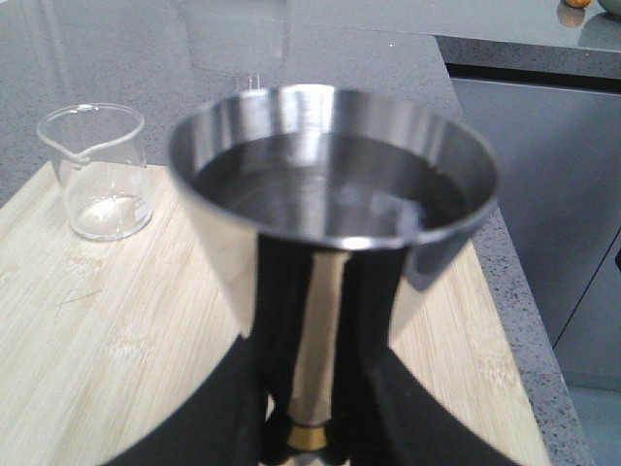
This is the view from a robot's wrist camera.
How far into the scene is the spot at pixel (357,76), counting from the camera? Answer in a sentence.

In this image, the depth of the spot at pixel (357,76) is roughly 55.4 centimeters.

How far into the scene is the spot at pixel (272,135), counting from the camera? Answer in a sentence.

In this image, the depth of the spot at pixel (272,135) is roughly 10.5 centimeters.

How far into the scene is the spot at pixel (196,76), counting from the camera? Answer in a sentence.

In this image, the depth of the spot at pixel (196,76) is roughly 52.0 centimeters.

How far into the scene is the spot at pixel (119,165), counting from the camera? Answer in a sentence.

In this image, the depth of the spot at pixel (119,165) is roughly 24.4 centimeters.

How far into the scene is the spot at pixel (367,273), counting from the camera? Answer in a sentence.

In this image, the depth of the spot at pixel (367,273) is roughly 6.1 centimeters.

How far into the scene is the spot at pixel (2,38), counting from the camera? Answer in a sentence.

In this image, the depth of the spot at pixel (2,38) is roughly 57.6 centimeters.

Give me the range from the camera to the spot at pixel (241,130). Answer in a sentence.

The distance from the camera to the spot at pixel (241,130) is 10.0 centimeters.

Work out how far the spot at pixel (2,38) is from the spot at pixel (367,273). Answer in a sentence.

The distance of the spot at pixel (2,38) from the spot at pixel (367,273) is about 67.3 centimeters.

